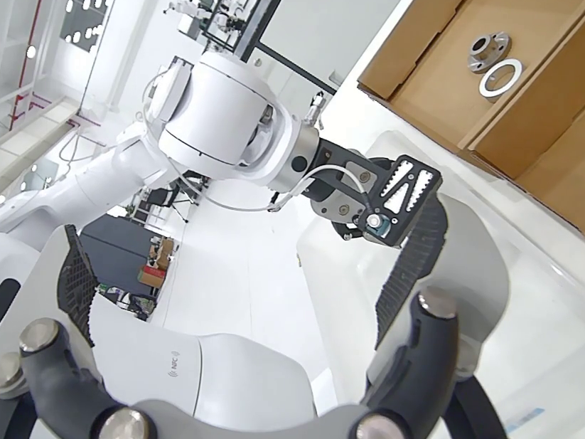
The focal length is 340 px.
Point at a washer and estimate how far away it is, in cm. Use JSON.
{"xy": [490, 76], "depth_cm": 39.4}
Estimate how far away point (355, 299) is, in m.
0.469
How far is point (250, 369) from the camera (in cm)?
49.2
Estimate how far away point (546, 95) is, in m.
0.284
